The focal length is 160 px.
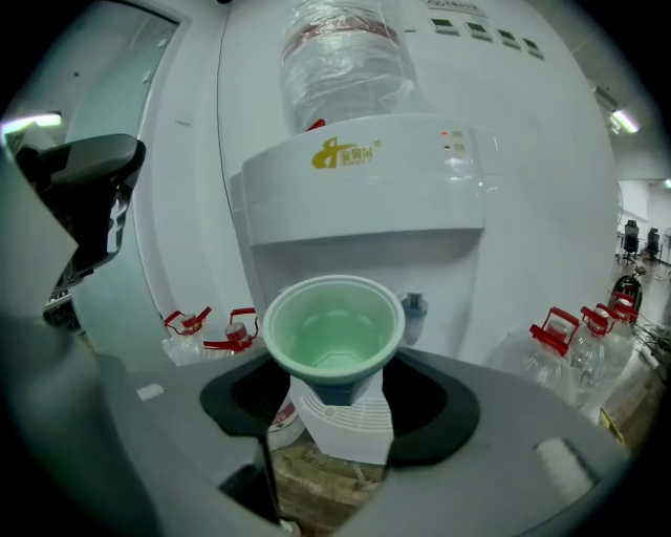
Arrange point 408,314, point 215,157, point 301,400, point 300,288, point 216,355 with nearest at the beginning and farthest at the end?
point 300,288 → point 408,314 → point 301,400 → point 216,355 → point 215,157

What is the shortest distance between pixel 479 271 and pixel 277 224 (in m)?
0.209

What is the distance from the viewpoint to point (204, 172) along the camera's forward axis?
52.0 cm

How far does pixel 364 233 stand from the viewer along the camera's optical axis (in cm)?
13.4

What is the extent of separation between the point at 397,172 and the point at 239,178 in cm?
17.5

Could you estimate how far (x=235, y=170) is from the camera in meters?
0.474

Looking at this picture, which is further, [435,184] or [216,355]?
[216,355]

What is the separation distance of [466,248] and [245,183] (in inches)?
9.79

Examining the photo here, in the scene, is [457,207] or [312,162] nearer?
[457,207]

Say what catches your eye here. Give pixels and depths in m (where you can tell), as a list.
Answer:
- water dispenser (356, 209)
- cup (332, 333): 0.100 m

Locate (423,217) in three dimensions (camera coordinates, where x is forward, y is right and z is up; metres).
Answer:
(0.118, 0.072, 0.041)

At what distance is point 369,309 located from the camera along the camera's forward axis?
0.299ft

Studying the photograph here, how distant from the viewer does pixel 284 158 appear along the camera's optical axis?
0.135m

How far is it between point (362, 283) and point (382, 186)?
0.285 feet

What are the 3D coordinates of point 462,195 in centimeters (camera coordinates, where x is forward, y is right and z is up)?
(10.3, 10.5, 5.9)

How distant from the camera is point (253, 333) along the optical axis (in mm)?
450

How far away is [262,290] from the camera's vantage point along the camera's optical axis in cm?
19.6

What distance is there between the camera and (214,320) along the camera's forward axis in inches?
24.80
